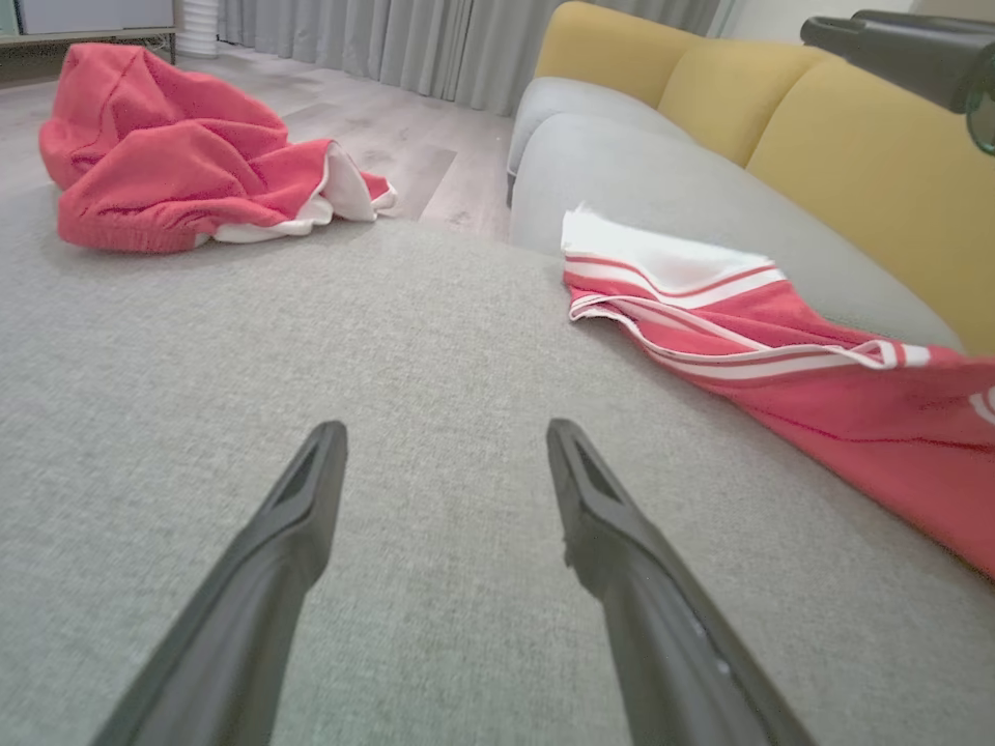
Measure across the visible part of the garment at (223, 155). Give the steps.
True span: about 16.8 cm
Edges: (40, 141), (355, 166)
Span in the image = sqrt((355 - 40)^2 + (166 - 141)^2) = 316 px
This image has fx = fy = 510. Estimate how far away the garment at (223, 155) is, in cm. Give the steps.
Distance from the camera = focal length * true span / span in the image = 510 * 16.8 / 316 = 27.1 cm
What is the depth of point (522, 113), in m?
1.835
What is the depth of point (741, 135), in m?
1.464
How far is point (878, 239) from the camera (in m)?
0.860
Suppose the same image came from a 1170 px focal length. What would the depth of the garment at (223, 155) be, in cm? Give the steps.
Distance from the camera = focal length * true span / span in the image = 1170 * 16.8 / 316 = 62.2 cm
